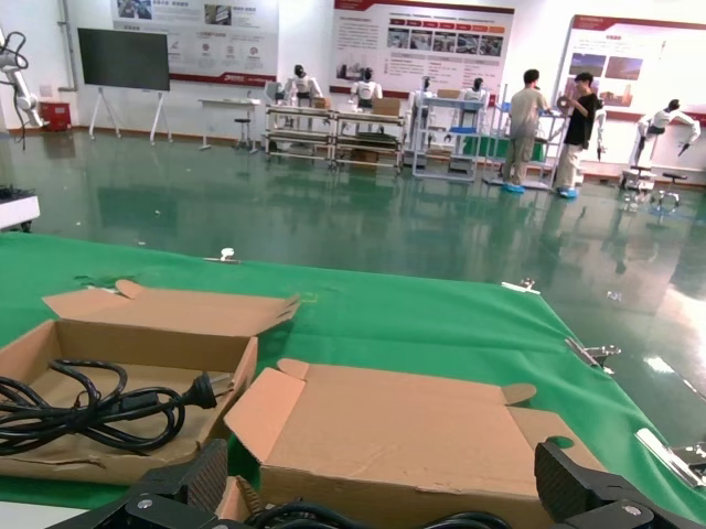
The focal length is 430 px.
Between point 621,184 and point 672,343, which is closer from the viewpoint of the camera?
point 672,343

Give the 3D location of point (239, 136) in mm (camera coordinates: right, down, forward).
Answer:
(-1707, -1945, 6378)

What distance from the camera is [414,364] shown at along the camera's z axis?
580 millimetres

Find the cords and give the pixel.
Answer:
(298, 517)

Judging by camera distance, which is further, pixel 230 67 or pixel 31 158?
pixel 230 67

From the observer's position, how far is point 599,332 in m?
2.59

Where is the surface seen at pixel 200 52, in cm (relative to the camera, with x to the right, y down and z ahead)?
(-218.0, -302.7, 602.4)

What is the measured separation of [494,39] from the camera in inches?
236.24

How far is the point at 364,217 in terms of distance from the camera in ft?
13.98

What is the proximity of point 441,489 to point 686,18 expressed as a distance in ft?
25.45

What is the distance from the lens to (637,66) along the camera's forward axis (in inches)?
232.15

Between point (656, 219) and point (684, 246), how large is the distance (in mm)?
909

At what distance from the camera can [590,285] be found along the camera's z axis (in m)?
3.23

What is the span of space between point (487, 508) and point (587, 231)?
4.80 m

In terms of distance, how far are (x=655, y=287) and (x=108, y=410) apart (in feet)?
12.82

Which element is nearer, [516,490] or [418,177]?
[516,490]

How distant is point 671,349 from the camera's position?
8.072ft

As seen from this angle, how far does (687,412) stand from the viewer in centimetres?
195.2
